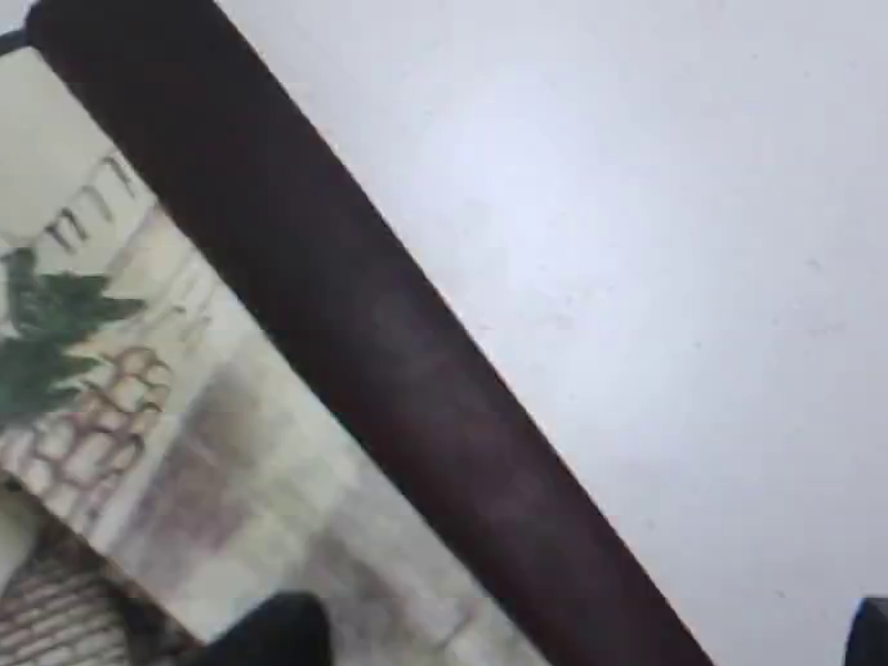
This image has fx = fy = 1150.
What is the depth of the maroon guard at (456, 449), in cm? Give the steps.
Real size ~ 2.4 cm
Edge pixels: (403, 493), (517, 401)
Apparent size = sqrt((517 - 403)**2 + (493 - 401)**2) = 146 px
Depth = focal length * real size / apparent size = 1150 * 2.4 / 146 = 18.9 cm
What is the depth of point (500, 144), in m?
0.20
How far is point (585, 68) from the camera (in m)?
0.20
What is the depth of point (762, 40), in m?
0.21
